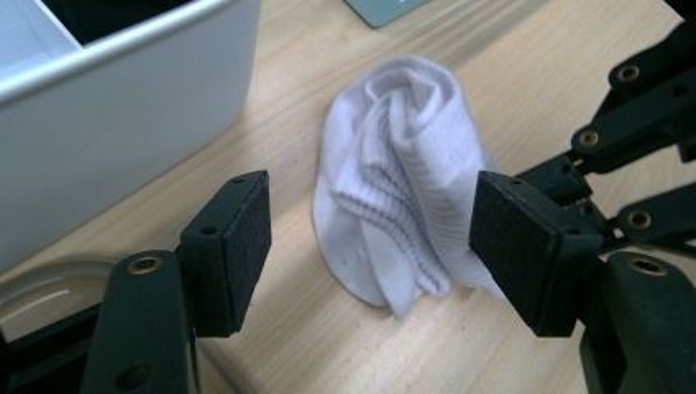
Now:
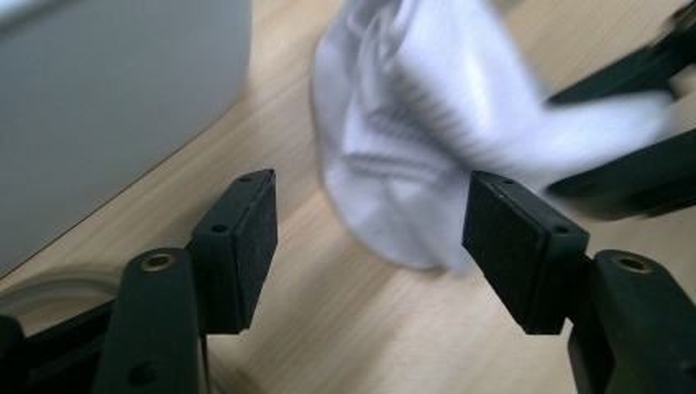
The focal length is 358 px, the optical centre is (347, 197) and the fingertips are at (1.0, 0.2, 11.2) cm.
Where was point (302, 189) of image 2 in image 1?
[285, 200]
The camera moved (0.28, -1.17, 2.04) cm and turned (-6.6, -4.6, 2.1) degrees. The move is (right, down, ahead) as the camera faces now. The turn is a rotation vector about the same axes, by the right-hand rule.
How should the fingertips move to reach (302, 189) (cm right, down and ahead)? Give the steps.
Same point in image 1: (285, 200)
Lens distortion: small
With the camera's turn undone = (285, 200) rotated by (6.6, 4.6, -2.1) degrees = (313, 161)
Shift in y = 161 - 189 = -28 px
Pixels from centre = 161 - 197 = -36 px
Depth = (focal length · move down - pixels from centre · move ahead) / shift = (358 · (-1.17) - (-36) · 2.04) / (-28) = (-418.86 - (-73.44)) / (-28) = -345.42 / (-28) = 12.3 cm
Right of the camera = (x - centre x) · depth / focal length = (302 - 347) · 12.3 / 358 = -1.5 cm
Down from the camera = (y - centre y) · depth / focal length = (189 - 197) · 12.3 / 358 = -0.3 cm
From the fingertips = (right, down, depth) - fingertips = (-1.5, -0.3, 12.3) - (1.0, 0.2, 11.2) = (-2.5, -0.5, 1.1) cm
Would the fingertips close on that exact spot? maybe
